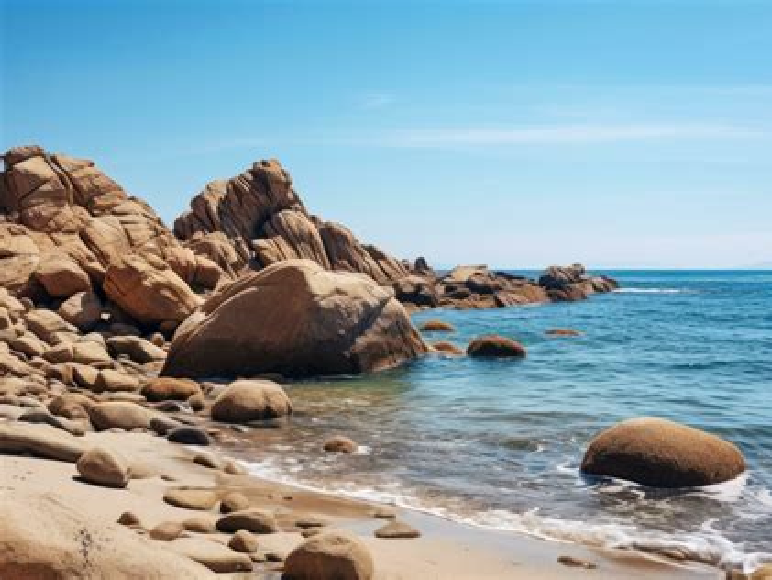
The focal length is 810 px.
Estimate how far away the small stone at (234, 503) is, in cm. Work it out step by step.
Opposite edges: (219, 506), (249, 500)
Physical size ≈ 30.3 cm
Size in pixels = sqrt((249 - 219)^2 + (506 - 500)^2) = 31 px
Depth = focal length * physical size / size in pixels = 810 * 30.3 / 31 = 791.7 cm
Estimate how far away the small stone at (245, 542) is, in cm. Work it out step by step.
Opposite edges: (228, 544), (258, 544)
Physical size ≈ 25.3 cm
Size in pixels = 258 - 228 = 30 px
Depth = focal length * physical size / size in pixels = 810 * 25.3 / 30 = 683.1 cm
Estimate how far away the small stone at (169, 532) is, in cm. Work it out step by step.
Opposite edges: (148, 531), (183, 531)
Physical size ≈ 28.5 cm
Size in pixels = 183 - 148 = 35 px
Depth = focal length * physical size / size in pixels = 810 * 28.5 / 35 = 659.6 cm
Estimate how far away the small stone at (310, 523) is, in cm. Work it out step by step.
Opposite edges: (294, 524), (324, 522)
Physical size ≈ 28.6 cm
Size in pixels = sqrt((324 - 294)^2 + (524 - 522)^2) = 30 px
Depth = focal length * physical size / size in pixels = 810 * 28.6 / 30 = 772.2 cm
